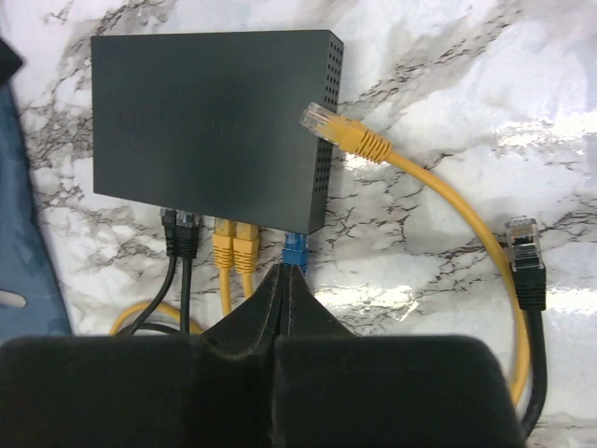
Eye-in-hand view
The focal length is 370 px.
How far off is the spot at pixel 466,49 from whoever took this picture? Roughly is fine.
17 cm

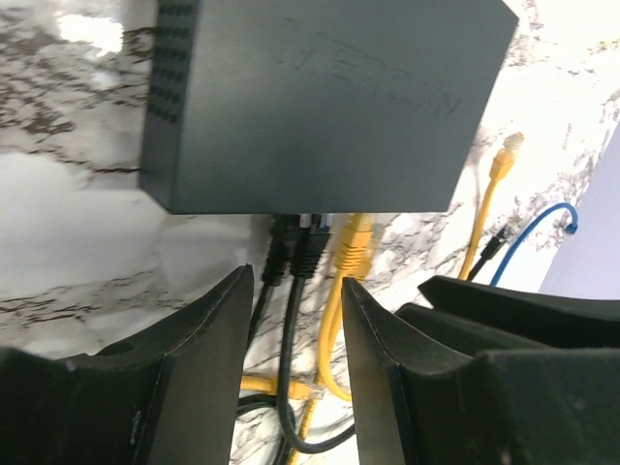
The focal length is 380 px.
How far off is the spot at pixel 154,278 from whoever took this picture? Roughly is fine.
13 cm

